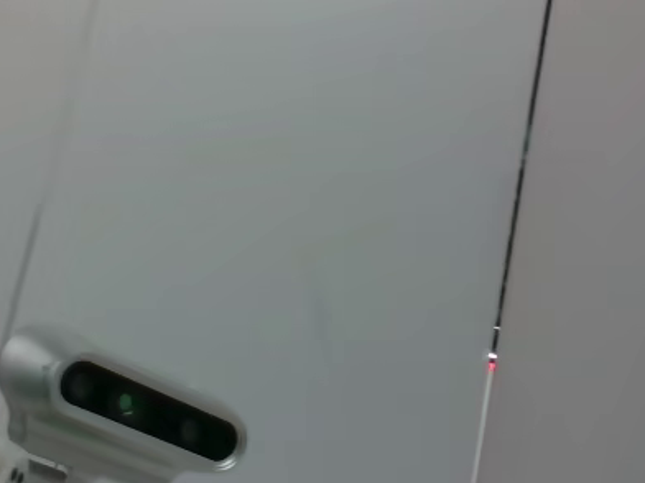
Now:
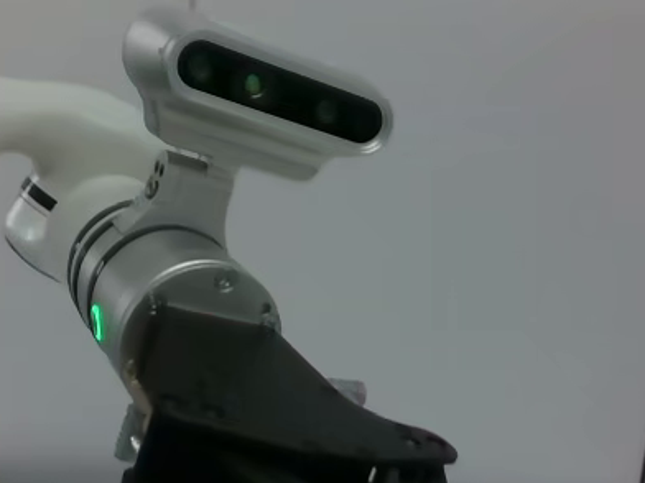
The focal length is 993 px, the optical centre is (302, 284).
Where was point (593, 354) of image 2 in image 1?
out of view
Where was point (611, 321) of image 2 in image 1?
out of view
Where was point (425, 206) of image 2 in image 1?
out of view
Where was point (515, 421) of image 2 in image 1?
out of view
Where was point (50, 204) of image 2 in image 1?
out of view
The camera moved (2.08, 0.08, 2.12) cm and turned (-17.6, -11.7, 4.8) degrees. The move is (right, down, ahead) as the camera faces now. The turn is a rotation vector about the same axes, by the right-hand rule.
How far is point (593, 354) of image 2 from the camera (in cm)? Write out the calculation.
Match in image 1: out of view, so can't triangulate
Estimated depth ≈ 86.3 cm
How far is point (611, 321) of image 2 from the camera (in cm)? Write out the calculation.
Match in image 1: out of view, so can't triangulate
Estimated depth ≈ 86.1 cm
